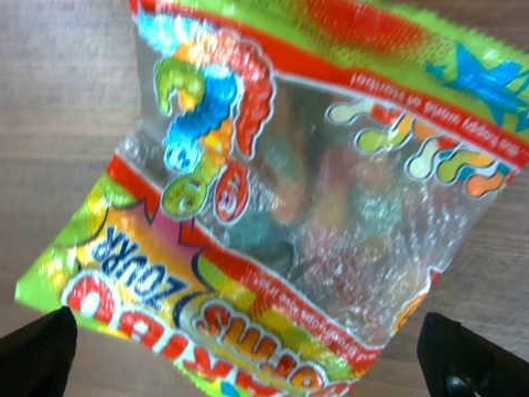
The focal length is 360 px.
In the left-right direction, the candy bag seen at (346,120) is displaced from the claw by 3 cm to the right.
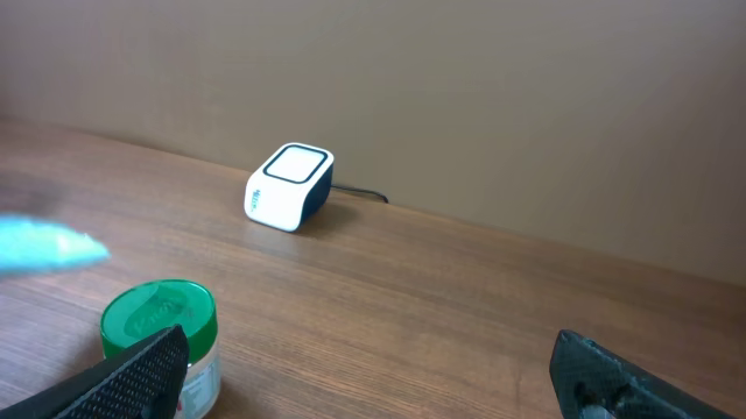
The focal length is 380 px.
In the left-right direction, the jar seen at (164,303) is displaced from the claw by 13 cm to the left.
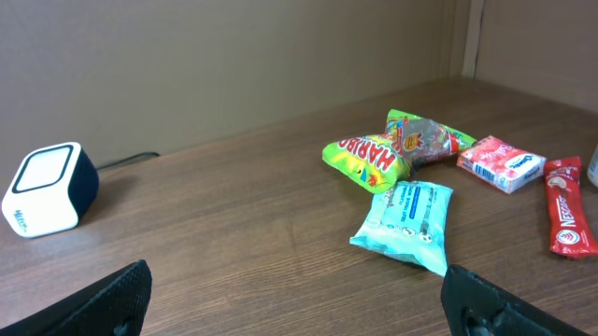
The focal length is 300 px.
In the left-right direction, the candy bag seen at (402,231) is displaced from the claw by 9 cm to the right.
